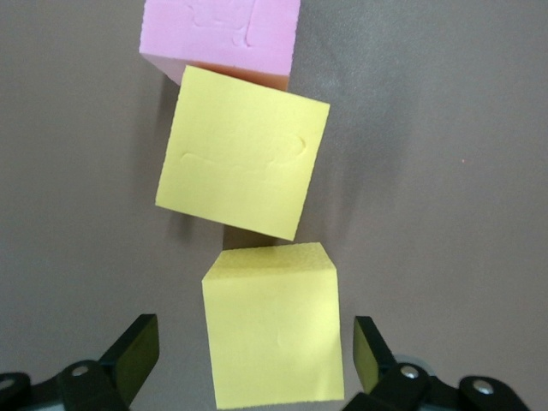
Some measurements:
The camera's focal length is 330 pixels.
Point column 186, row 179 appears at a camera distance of 5.5 in.
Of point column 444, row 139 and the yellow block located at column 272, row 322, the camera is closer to the yellow block located at column 272, row 322.
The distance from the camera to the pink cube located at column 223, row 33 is 5.3 in.
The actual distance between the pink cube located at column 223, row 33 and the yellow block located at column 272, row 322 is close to 4.9 in.
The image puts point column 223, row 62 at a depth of 5.3 in.
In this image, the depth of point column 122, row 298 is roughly 8.3 in.
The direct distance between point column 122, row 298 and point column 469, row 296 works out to 8.7 in.
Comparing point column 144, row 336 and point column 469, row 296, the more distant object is point column 469, row 296.
